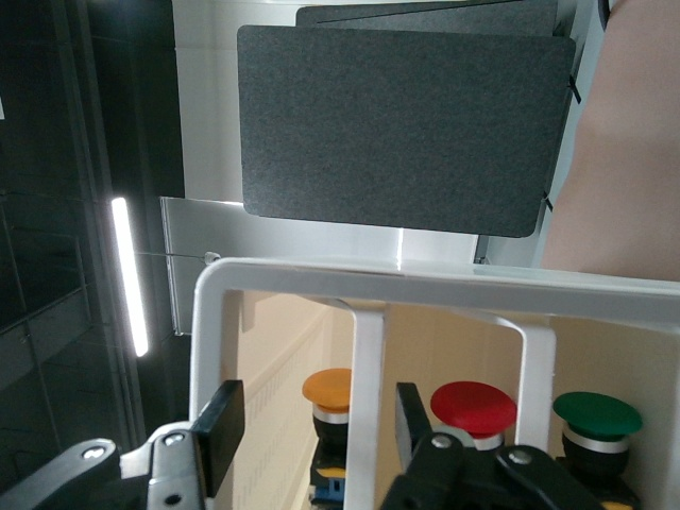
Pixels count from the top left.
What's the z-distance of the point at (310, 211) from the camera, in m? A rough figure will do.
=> The point at (310, 211) sits about 2.76 m away.
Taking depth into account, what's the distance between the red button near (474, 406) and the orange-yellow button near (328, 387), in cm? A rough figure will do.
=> Somewhere around 7 cm.
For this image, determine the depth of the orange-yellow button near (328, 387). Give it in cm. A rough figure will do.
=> It's roughly 22 cm from the lens.
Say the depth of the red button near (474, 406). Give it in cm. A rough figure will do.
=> The red button near (474, 406) sits about 20 cm away.
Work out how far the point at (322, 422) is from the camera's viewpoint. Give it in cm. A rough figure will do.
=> Somewhere near 21 cm.
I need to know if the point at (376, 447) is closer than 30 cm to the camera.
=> yes
